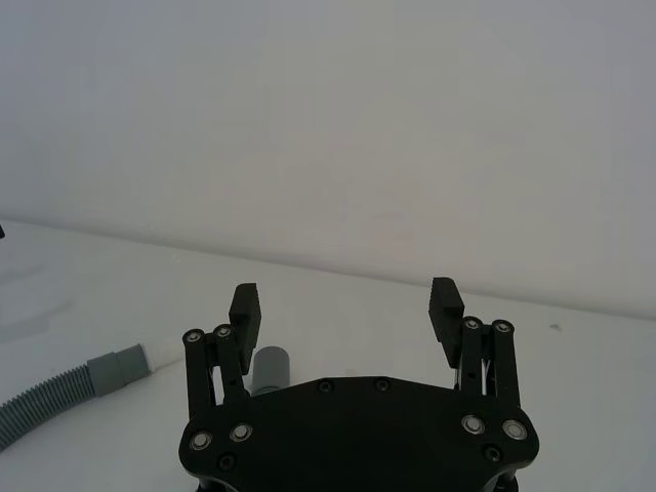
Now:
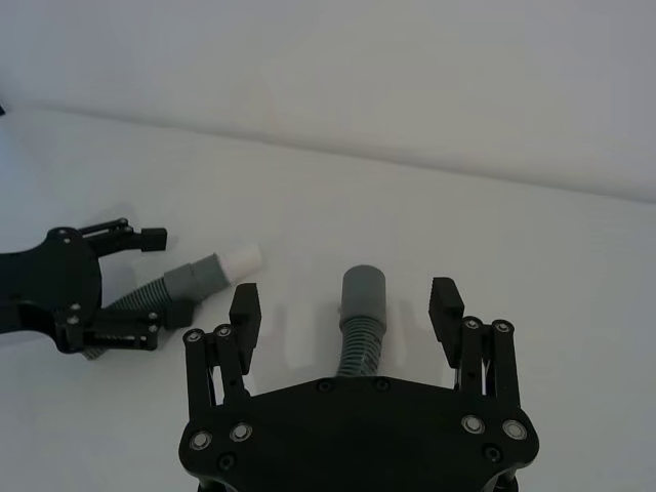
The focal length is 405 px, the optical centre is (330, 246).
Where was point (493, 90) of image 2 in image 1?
[375, 211]
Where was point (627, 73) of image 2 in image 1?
[461, 207]
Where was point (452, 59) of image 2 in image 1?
[345, 187]
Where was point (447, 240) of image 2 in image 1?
[341, 324]
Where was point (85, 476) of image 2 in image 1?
out of view
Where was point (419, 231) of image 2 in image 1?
[319, 317]
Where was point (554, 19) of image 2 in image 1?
[412, 168]
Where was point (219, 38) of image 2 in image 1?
[155, 150]
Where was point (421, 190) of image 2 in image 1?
[321, 284]
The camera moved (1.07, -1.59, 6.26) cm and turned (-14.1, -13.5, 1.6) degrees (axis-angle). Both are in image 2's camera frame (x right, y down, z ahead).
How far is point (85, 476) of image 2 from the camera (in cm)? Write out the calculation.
Same point in image 1: out of view, so can't triangulate
Depth ≈ 20.6 cm
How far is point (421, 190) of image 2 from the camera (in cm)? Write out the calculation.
Same point in image 1: (321, 284)
Lens distortion: small
Corrected for the turn = (321, 284) rotated by (14.1, 13.5, -1.6) degrees = (418, 182)
Parallax in y = 182 - 190 = -8 px, too small to triangulate
Depth ≈ 33.0 cm
